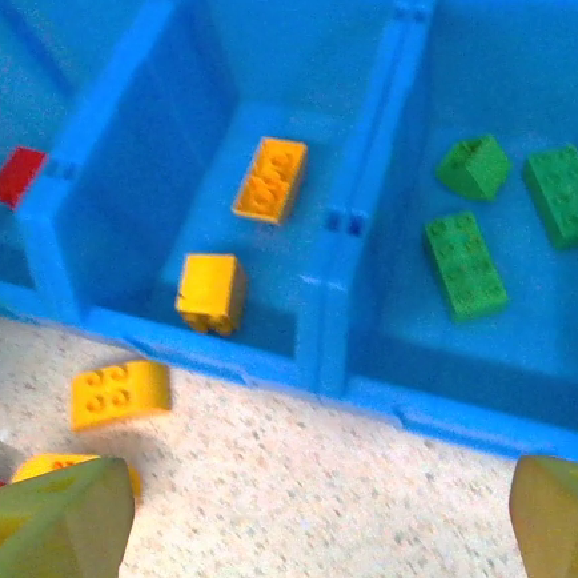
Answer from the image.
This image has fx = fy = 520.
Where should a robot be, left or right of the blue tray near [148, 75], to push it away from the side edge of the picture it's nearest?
left

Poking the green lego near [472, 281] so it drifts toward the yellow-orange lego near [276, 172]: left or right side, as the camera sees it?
right

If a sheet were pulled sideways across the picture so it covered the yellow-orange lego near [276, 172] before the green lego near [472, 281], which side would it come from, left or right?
left

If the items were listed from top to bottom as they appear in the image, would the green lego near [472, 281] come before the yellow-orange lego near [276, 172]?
no

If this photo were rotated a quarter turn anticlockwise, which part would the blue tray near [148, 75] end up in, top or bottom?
bottom

